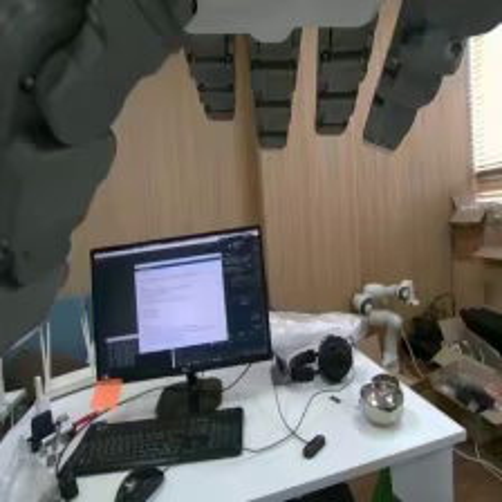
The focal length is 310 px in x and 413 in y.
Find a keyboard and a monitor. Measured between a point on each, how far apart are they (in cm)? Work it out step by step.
Keyboard: at (106, 447), depth ≈ 79.4 cm
Monitor: at (180, 305), depth ≈ 97.2 cm
Gap across the image ≈ 29.6 cm
Depth gap = 97.2 - 79.4 = 17.8 cm
Total distance = √(gap across the image² + depth gap²) = √(29.6² + 17.8²) = 34.5 cm
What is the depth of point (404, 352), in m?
2.96
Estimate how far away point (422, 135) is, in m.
2.99
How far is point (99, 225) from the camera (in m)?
2.46
